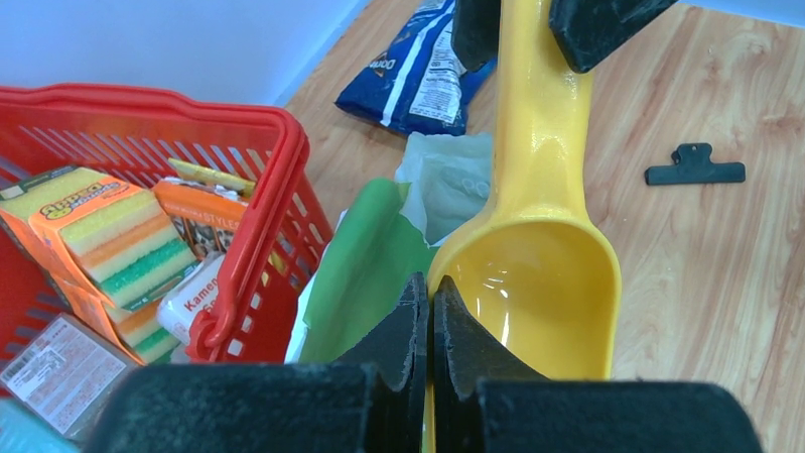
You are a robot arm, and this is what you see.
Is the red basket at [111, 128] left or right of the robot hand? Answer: For the red basket, it's left.
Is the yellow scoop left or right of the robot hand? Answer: For the yellow scoop, it's right.
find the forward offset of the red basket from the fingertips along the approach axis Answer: 0.19 metres.
